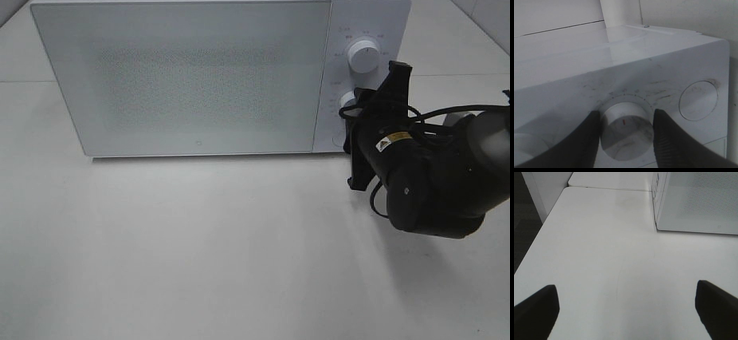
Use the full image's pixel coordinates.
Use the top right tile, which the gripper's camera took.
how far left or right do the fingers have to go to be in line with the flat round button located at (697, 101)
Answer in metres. right: 0.060 metres
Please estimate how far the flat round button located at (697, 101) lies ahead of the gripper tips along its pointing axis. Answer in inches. 1.1 inches
